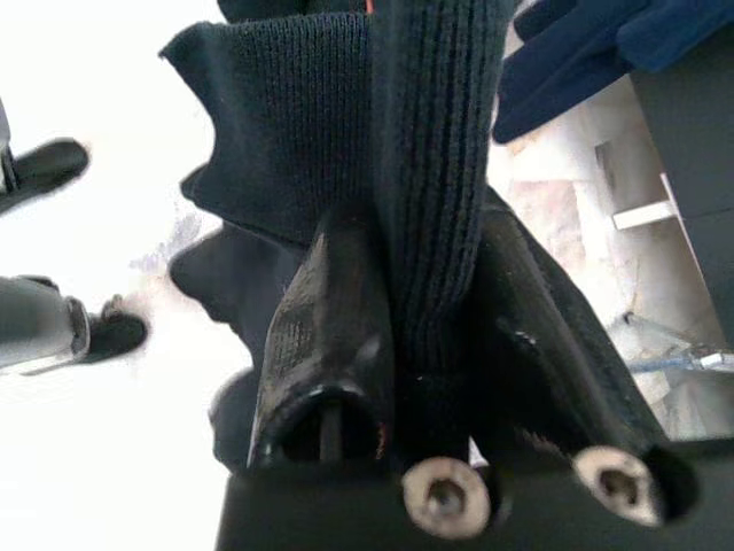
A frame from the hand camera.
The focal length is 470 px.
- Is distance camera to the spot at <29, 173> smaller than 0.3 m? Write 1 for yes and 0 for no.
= 0
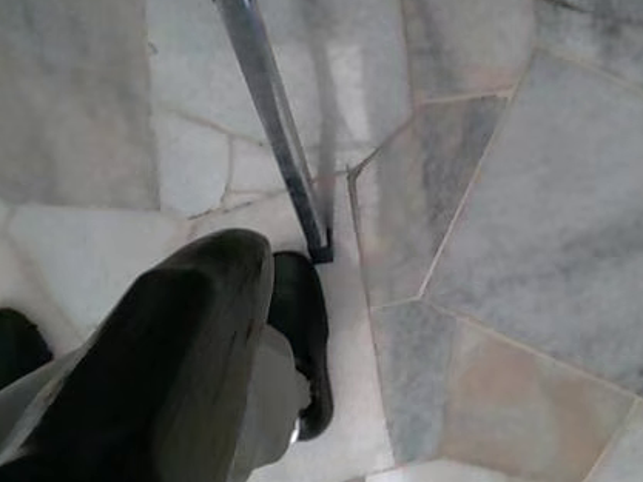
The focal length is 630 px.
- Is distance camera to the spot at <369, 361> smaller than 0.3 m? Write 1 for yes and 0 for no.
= 0
